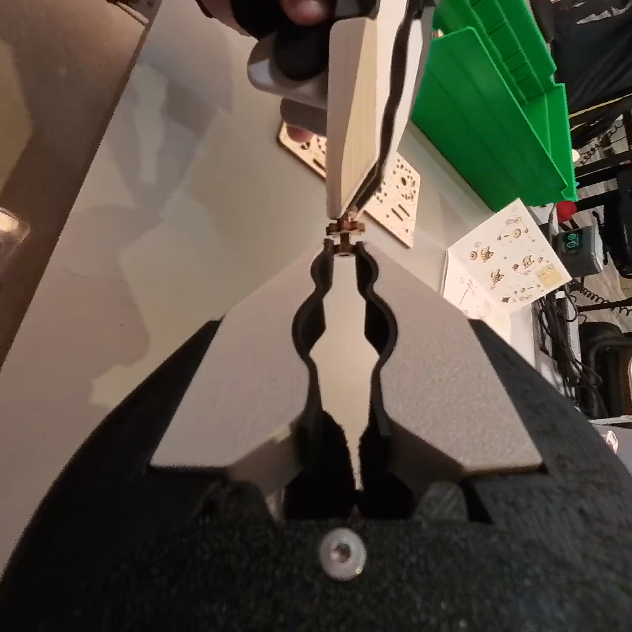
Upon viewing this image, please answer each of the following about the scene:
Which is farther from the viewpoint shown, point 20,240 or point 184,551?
point 20,240

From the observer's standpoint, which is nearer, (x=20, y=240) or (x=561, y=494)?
(x=561, y=494)

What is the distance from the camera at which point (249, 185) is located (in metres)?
0.254

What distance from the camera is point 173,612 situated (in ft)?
0.162

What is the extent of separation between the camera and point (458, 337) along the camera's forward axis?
3.45 inches

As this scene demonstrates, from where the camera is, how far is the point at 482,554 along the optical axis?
50 millimetres

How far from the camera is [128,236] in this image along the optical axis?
0.202 m

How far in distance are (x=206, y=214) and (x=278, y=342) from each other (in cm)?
16.6

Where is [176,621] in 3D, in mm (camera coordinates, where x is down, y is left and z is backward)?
(34, 15, -49)

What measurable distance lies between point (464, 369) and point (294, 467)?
3.9 cm

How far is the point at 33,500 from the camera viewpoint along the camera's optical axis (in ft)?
0.554

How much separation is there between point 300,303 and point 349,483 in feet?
0.695

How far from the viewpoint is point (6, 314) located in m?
0.171

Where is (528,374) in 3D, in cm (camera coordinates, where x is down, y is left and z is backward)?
(1.2, -4.4, -7.8)

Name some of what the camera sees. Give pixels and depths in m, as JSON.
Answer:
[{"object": "green bin", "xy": [488, 101], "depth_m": 0.354}, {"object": "parts sheet", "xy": [397, 202], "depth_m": 0.363}]

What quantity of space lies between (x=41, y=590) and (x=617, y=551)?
0.076m

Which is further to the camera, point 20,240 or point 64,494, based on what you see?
point 20,240

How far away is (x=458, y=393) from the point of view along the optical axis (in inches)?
2.97
